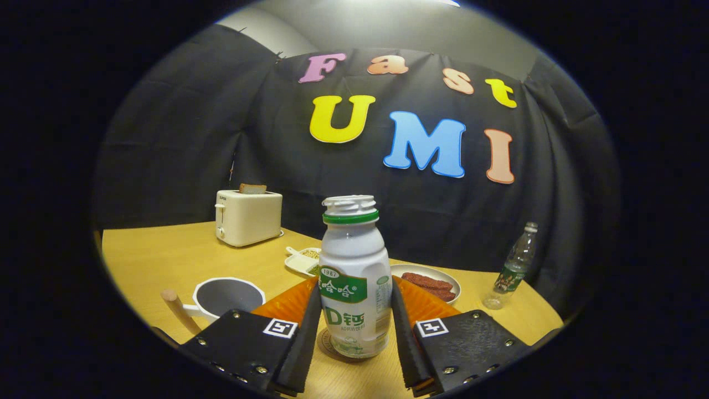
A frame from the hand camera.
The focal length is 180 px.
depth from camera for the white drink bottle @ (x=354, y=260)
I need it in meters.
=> The range from the camera to the white drink bottle @ (x=354, y=260) is 0.103 m.
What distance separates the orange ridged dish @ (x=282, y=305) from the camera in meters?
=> Relative to the camera, the orange ridged dish @ (x=282, y=305) sits at a depth of 0.090 m.
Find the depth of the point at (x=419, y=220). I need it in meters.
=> The point at (x=419, y=220) sits 0.658 m from the camera.
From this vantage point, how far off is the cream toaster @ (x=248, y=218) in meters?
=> The cream toaster @ (x=248, y=218) has a depth from the camera of 0.447 m.
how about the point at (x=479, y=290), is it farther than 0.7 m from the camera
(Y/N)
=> N
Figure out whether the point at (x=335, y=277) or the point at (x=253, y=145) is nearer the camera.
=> Between the point at (x=253, y=145) and the point at (x=335, y=277), the one more in the foreground is the point at (x=335, y=277).
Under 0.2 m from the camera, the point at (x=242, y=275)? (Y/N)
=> N
